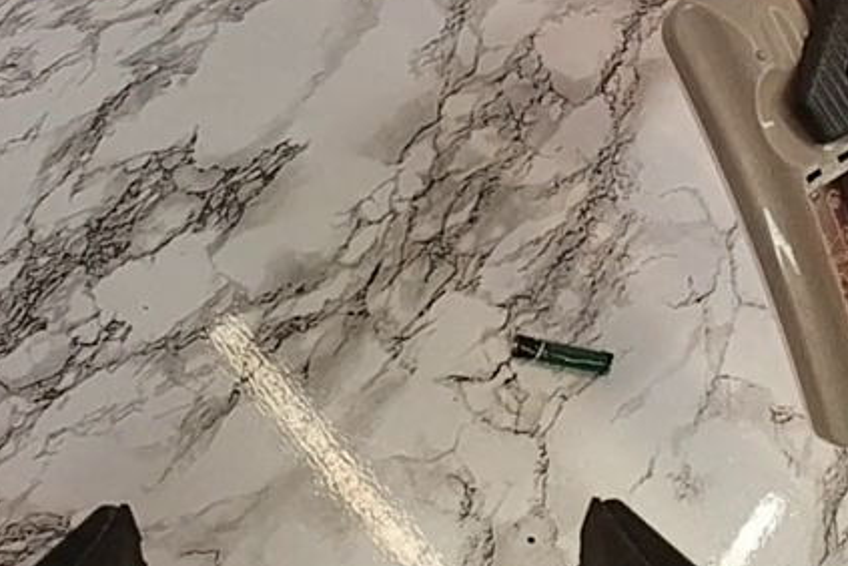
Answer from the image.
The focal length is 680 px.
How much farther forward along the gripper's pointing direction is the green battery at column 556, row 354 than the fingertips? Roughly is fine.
0.15 m.
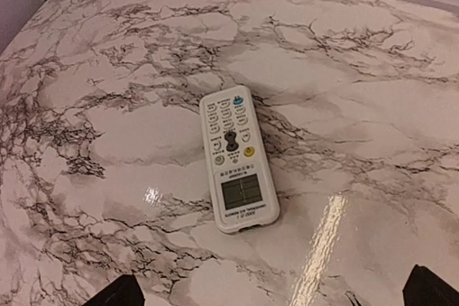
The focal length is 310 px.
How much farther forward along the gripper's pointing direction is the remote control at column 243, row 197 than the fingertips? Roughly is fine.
0.12 m.
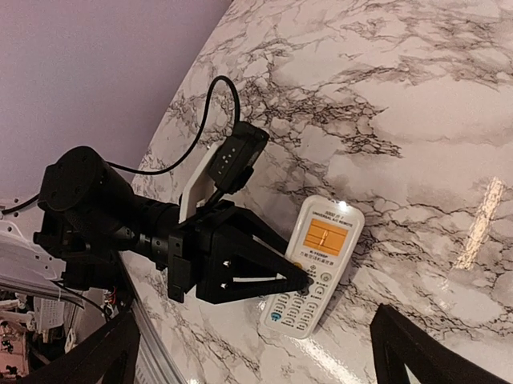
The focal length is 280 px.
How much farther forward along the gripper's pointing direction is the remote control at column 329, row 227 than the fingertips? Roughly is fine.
0.10 m.
